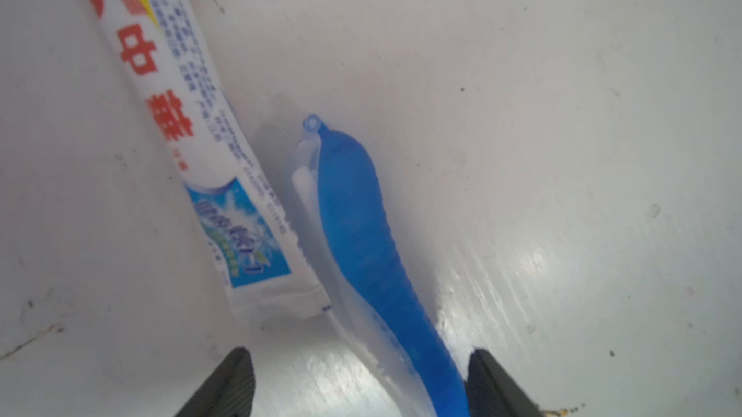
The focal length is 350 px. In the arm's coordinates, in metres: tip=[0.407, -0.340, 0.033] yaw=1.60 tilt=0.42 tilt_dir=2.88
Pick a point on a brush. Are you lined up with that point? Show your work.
Brush: pixel (354, 215)
Where the gripper would land: (342, 346)
Gap right in the image ≈ 0.003 m
Gap up in the image ≈ 0.037 m
Image right, in the arm's axes = (cos(yaw), sin(yaw)) = (cos(1.60), sin(1.60)) = (-0.029, 1.000)
Image up, in the arm's axes = (-sin(yaw), cos(yaw)) = (-1.000, -0.029)
Move = gap right · image right + gap up · image up = 0.003 · (-0.029, 1.000) + 0.037 · (-1.000, -0.029) = (-0.037, 0.002) m
Target = tip + move = (0.407, -0.340) + (-0.037, 0.002) = (0.370, -0.338) m
Distance to move = √((-0.037)² + 0.002²) = 0.037 m
Lined up (within 0.02 m)? 0.037 ≥ 0.02, so no
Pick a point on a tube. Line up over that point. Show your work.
Tube: pixel (164, 84)
Where the gripper would land: (342, 346)
Gap right in the image ≈ -0.041 m
Gap up in the image ≈ 0.067 m
Image right, in the arm's axes = (cos(yaw), sin(yaw)) = (cos(1.60), sin(1.60)) = (-0.029, 1.000)
Image up, in the arm's axes = (-sin(yaw), cos(yaw)) = (-1.000, -0.029)
Move = gap right · image right + gap up · image up = -0.041 · (-0.029, 1.000) + 0.067 · (-1.000, -0.029) = (-0.066, -0.043) m
Target = tip + move = (0.407, -0.340) + (-0.066, -0.043) = (0.341, -0.383) m
Distance to move = √((-0.066)² + (-0.043)²) = 0.079 m
Already lined up (within 0.02 m)? 0.079 ≥ 0.02, so no
